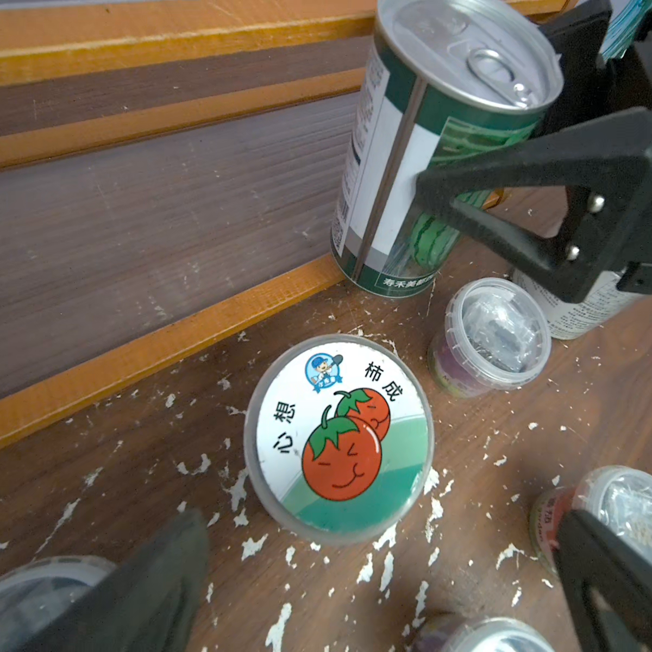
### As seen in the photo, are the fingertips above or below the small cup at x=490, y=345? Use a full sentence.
The fingertips appear below the small cup at x=490, y=345 in the photo.

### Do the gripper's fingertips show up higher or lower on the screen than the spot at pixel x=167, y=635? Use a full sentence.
In the photo, the gripper's fingertips appear higher than the spot at pixel x=167, y=635.

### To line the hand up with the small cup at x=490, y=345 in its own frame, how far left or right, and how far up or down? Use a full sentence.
To center the small cup at x=490, y=345 on the tool axis, the gripper moves 0.071 m right and 0.028 m down.

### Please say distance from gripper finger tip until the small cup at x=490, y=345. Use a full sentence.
The small cup at x=490, y=345 lies roughly 0.156 m from the fingertips.

